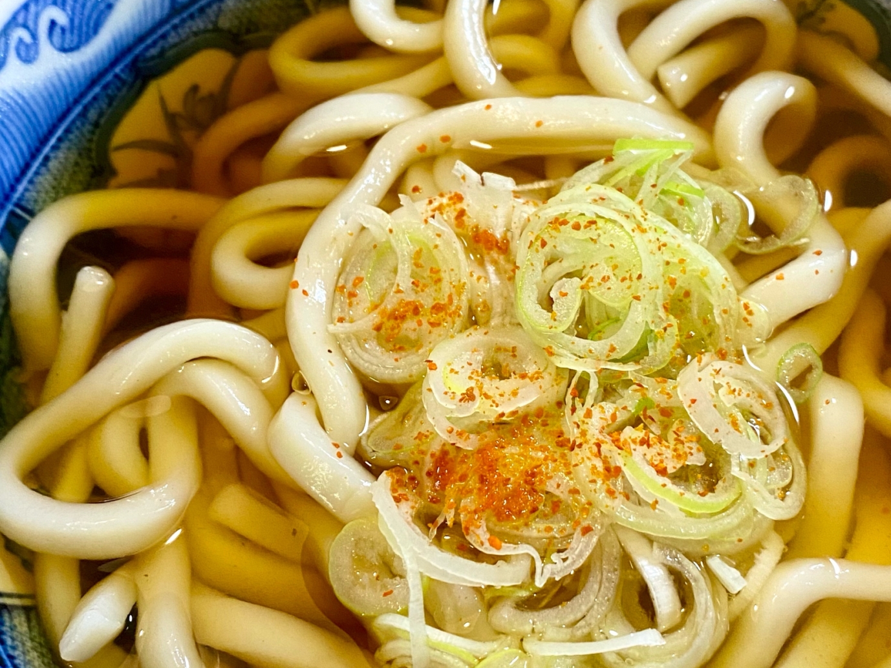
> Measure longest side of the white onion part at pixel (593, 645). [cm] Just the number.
2.1
